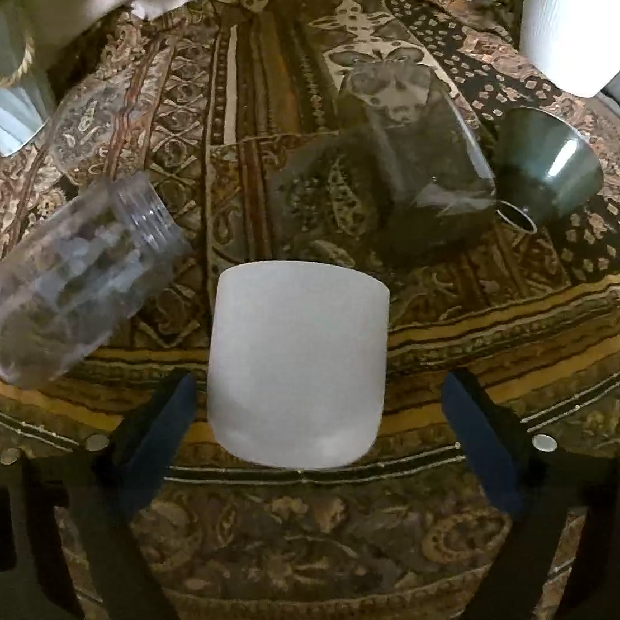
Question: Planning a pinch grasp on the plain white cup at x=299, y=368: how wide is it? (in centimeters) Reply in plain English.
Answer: In reality, the plain white cup at x=299, y=368 is 6.2 cm wide.

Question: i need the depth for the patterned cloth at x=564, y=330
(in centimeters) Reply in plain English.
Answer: The range from the camera to the patterned cloth at x=564, y=330 is 16.0 cm.

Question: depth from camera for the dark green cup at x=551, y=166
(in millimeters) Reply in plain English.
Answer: In this image, the depth of the dark green cup at x=551, y=166 is roughly 147 mm.

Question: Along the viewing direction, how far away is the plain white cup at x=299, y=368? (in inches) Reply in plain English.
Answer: The camera is separated from the plain white cup at x=299, y=368 by 4.0 in.

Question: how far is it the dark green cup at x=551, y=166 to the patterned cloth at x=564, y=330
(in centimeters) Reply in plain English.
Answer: In the real scene, the dark green cup at x=551, y=166 and the patterned cloth at x=564, y=330 are separated by 9.2 cm, point to point.

